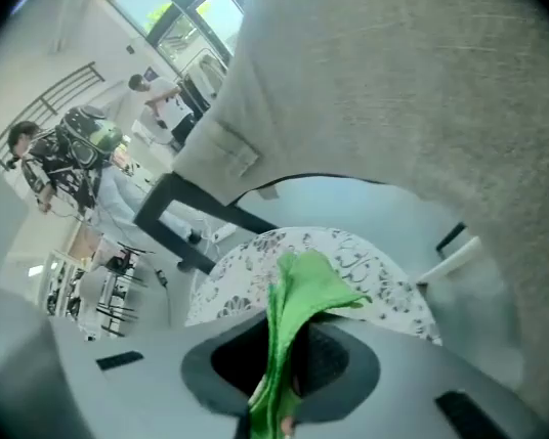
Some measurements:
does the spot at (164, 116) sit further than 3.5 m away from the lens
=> No.
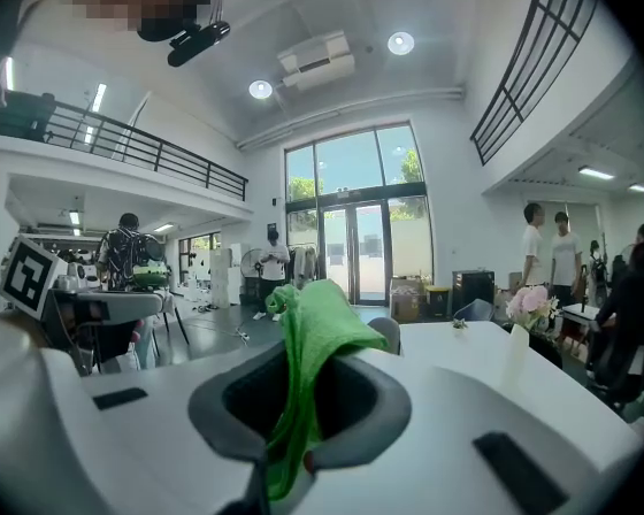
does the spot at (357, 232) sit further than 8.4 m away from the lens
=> No.
